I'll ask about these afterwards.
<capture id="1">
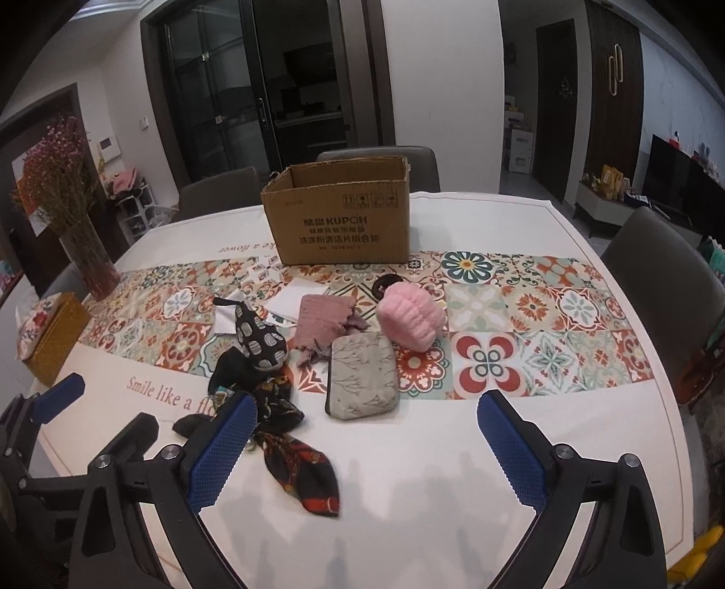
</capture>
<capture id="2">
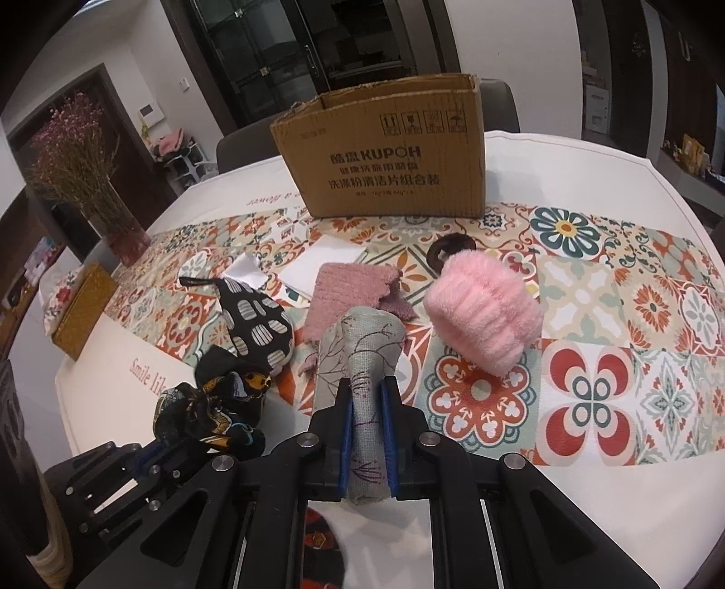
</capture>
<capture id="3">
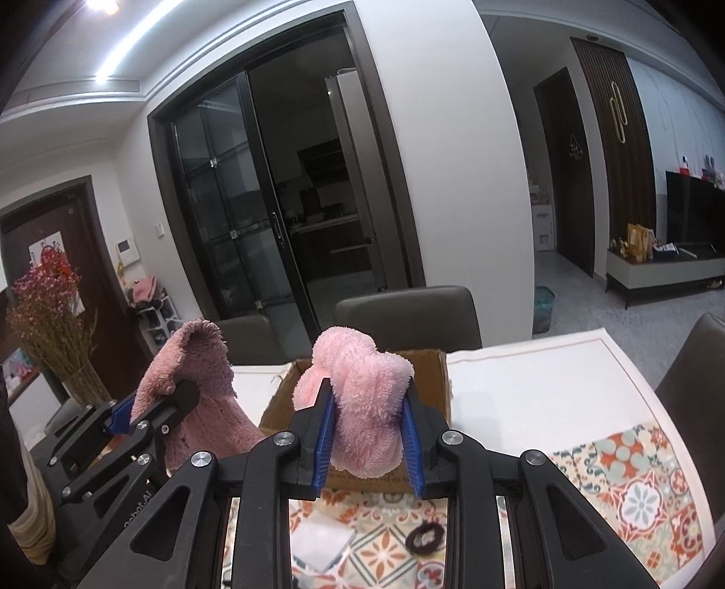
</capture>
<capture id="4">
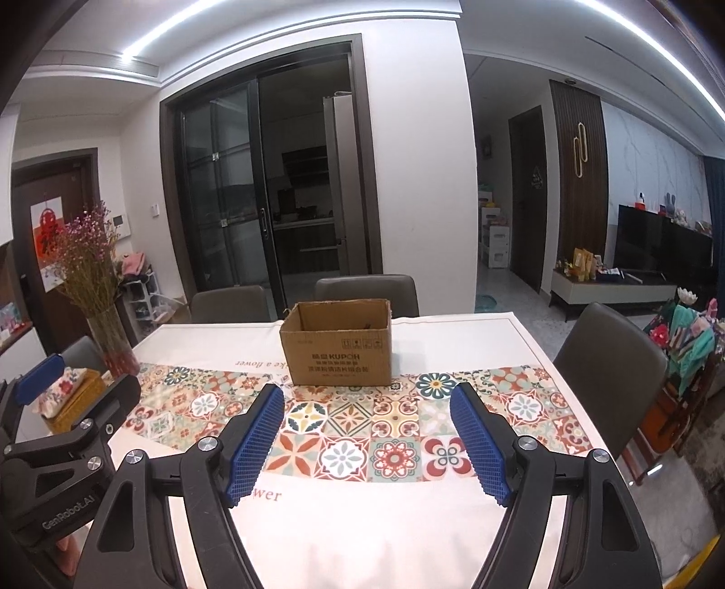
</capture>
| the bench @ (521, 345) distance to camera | 69 centimeters |
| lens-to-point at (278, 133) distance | 310 centimeters |
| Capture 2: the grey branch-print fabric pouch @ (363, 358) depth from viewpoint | 11 centimeters |
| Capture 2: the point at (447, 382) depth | 19 centimeters |
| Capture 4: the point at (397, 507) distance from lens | 34 centimeters |
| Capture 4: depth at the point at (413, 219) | 155 centimeters |
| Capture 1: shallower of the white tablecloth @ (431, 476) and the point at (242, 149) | The white tablecloth @ (431, 476) |
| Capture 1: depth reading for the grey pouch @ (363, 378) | 29 centimeters |
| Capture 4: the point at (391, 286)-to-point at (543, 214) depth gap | 146 centimeters |
